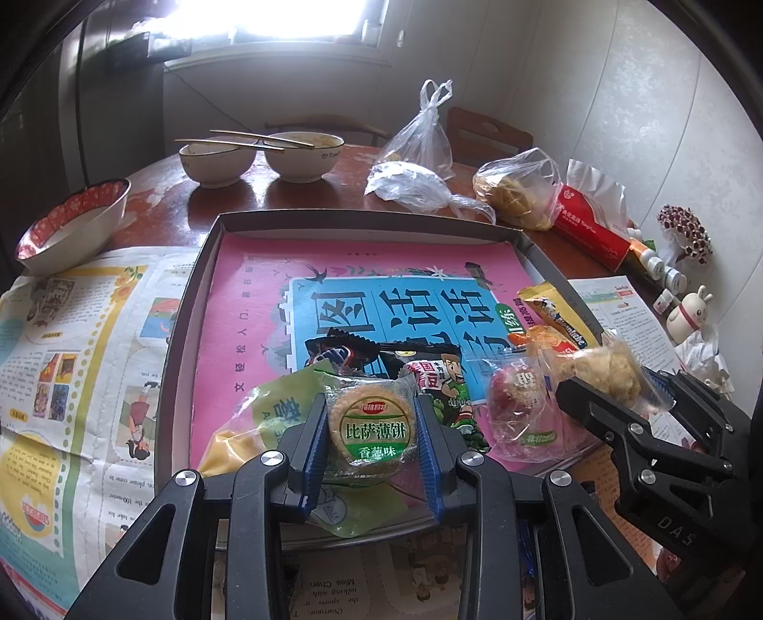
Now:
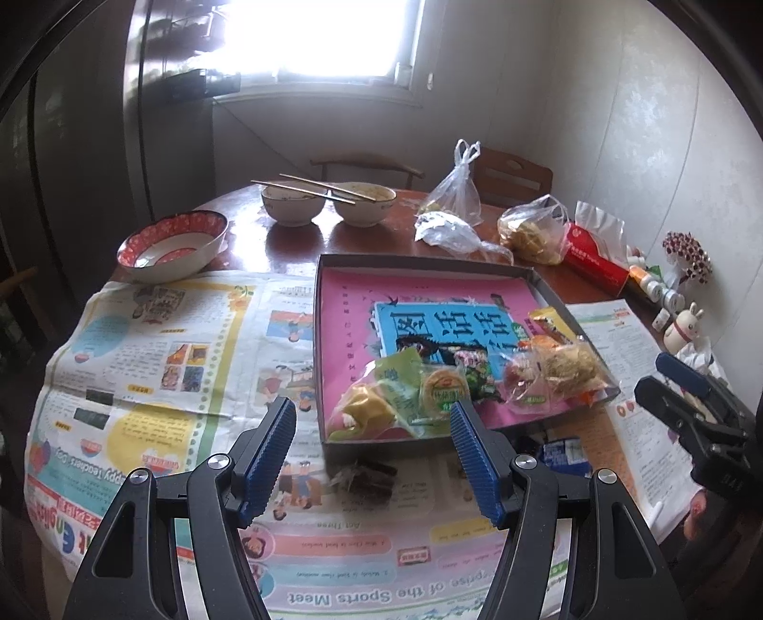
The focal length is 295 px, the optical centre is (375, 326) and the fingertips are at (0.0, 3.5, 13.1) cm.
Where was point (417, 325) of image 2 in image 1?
[351, 312]
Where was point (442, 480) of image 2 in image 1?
[382, 575]
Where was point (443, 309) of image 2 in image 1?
[394, 286]
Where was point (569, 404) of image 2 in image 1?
[590, 440]
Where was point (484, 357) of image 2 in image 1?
[457, 368]
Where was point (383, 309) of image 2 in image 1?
[301, 288]
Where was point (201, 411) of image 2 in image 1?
[65, 448]
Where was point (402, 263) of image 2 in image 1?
[337, 220]
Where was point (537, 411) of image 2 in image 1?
[543, 456]
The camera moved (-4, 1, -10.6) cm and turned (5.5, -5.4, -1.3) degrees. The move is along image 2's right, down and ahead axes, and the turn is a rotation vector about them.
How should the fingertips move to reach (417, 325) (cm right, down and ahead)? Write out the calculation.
In image 1: (351, 312)
Lens distortion: small
With the camera's turn undone = (351, 312) rotated by (-5.5, 5.4, 1.3) degrees = (379, 340)
Disparity in x = 379 - 417 = -38 px
Pixels from centre = 379 - 375 = 4 px
Depth = (focal length · move right - pixels from centre · move ahead) / disparity = (295 · (-4) - 4 · (-10.6)) / (-38) = (-1180 - (-42.4)) / (-38) = -1137.6 / (-38) = 29.9 cm
Right of the camera = (x - centre x) · depth / focal length = (417 - 375) · 29.9 / 295 = 4.3 cm
Down from the camera = (y - centre y) · depth / focal length = (325 - 326) · 29.9 / 295 = -0.1 cm
From the fingertips = (right, down, depth) - fingertips = (4.3, -0.1, 29.9) - (0.0, 3.5, 13.1) = (4.3, -3.6, 16.8) cm
Is that point where the fingertips would close? no
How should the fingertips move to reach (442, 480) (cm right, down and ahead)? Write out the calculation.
In image 1: (382, 575)
Lens distortion: too large to triangulate
Estimated depth ≈ 19.5 cm
Right of the camera ≈ 4.9 cm
Down from the camera ≈ 11.5 cm
From the fingertips = (right, down, depth) - fingertips = (4.9, 11.5, 19.5) - (0.0, 3.5, 13.1) = (4.9, 8.0, 6.4) cm
Is that point where the fingertips would close? no
